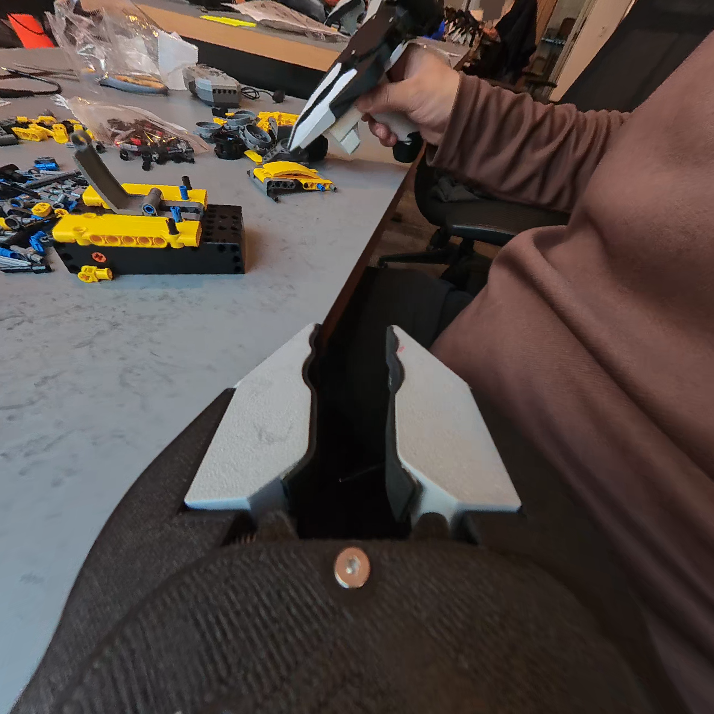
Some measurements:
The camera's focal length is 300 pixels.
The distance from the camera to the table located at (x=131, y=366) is 0.16 metres.
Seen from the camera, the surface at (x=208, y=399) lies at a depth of 0.15 metres.
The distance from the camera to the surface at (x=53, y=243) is 0.18 metres.
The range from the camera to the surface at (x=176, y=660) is 0.04 metres.
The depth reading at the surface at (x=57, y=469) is 0.12 metres.
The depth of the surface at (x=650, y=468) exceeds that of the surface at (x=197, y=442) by 0.05 metres.
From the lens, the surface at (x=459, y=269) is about 0.79 metres away.
